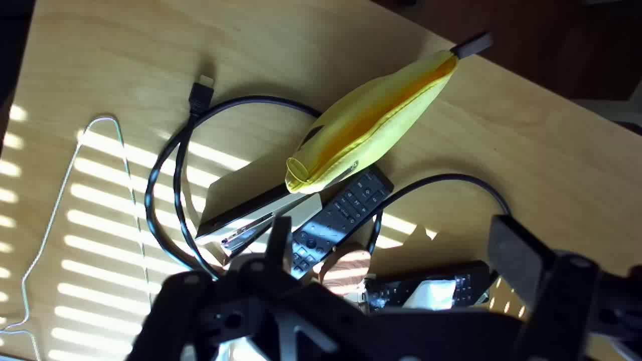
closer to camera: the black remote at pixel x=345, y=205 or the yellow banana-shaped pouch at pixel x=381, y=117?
The yellow banana-shaped pouch
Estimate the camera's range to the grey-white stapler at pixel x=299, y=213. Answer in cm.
About 40.0cm
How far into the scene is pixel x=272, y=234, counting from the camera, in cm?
About 13.8cm
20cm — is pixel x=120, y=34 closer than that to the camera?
No
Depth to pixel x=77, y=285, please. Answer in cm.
About 40.7cm
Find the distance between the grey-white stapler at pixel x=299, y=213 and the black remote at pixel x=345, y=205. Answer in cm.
About 5.4cm
